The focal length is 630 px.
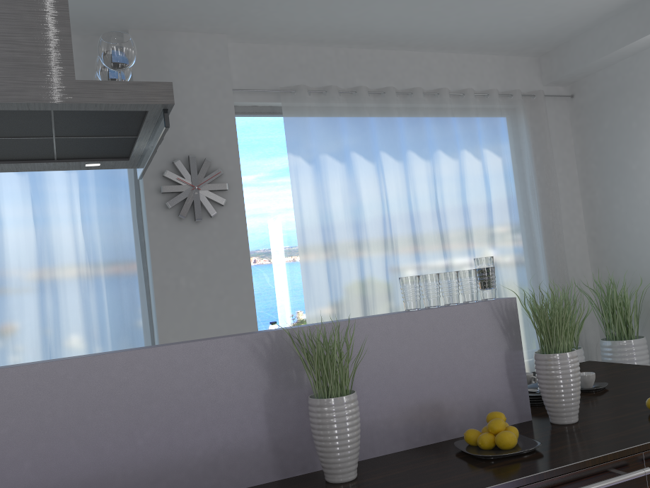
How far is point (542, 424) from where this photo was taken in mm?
2178

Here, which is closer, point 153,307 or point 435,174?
point 153,307

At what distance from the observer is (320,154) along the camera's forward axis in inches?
210

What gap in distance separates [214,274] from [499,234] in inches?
109

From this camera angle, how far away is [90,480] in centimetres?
169

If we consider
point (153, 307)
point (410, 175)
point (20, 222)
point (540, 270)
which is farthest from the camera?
point (540, 270)

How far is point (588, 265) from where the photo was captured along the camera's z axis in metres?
6.39

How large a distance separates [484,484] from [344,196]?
3831 millimetres

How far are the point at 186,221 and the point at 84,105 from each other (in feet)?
9.51

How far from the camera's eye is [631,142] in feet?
19.1

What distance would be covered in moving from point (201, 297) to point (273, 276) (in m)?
0.74

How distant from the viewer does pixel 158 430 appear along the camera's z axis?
1.77m

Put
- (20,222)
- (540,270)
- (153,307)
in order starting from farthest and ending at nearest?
1. (540,270)
2. (153,307)
3. (20,222)

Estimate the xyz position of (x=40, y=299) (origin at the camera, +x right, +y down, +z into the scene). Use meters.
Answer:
(-1.97, 0.38, 4.35)

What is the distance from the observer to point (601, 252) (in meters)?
6.25

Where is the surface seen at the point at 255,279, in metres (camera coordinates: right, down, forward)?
(-0.57, 0.29, 5.18)

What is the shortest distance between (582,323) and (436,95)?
2438mm

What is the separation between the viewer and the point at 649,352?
582 centimetres

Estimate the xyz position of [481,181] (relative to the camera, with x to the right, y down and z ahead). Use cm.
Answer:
(146, -58, 586)

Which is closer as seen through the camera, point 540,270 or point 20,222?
point 20,222

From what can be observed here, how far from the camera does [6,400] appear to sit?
163cm

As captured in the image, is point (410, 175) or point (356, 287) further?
point (410, 175)

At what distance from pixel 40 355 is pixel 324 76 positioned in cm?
318
